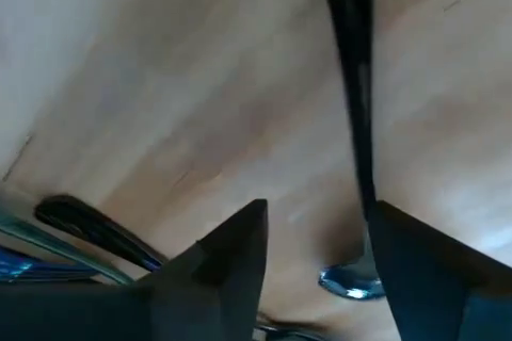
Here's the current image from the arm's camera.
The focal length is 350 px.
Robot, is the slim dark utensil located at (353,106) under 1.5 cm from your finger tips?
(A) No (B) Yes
(A) No
